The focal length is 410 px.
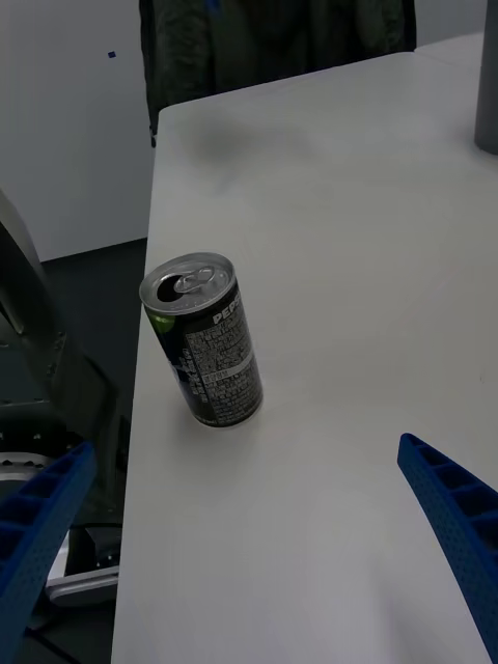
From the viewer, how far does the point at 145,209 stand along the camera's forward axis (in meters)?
1.867

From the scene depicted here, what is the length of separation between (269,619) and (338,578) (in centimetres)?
3.7

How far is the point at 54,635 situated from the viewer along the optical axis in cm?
73.4

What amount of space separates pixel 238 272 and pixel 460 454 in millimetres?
239

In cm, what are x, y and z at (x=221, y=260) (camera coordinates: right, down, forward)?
(-1.2, -4.0, 22.0)

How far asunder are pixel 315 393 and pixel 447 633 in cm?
13.9

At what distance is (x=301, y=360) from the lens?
0.971ft

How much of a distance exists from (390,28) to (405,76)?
24.1 centimetres

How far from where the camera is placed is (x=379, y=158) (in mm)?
533

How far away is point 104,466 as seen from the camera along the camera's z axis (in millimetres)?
472

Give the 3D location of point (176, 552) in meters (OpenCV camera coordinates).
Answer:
(-0.034, 0.111, 0.206)

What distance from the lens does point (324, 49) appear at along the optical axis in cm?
98.4

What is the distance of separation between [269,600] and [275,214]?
1.245 ft

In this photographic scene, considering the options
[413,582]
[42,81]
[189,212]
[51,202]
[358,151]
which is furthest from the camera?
[51,202]

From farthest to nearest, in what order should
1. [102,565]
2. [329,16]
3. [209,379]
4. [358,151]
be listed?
[329,16] → [102,565] → [358,151] → [209,379]

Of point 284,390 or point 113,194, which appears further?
point 113,194

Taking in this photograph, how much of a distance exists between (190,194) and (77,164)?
145.1 cm

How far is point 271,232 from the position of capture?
0.434 meters

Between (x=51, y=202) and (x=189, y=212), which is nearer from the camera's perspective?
(x=189, y=212)

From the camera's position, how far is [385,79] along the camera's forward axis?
0.792 m

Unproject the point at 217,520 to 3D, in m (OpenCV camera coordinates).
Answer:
(-0.015, 0.099, 0.216)

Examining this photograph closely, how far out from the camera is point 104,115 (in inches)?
63.28

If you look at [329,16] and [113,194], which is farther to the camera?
[113,194]
